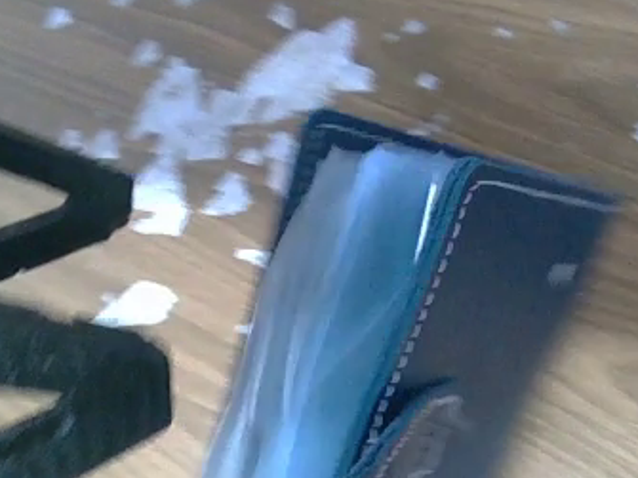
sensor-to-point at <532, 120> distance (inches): 8.4
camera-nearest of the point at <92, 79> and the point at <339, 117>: point at <339, 117>
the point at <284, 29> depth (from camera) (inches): 10.0
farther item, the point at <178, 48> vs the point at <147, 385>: point at <178, 48>
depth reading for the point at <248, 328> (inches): 9.6
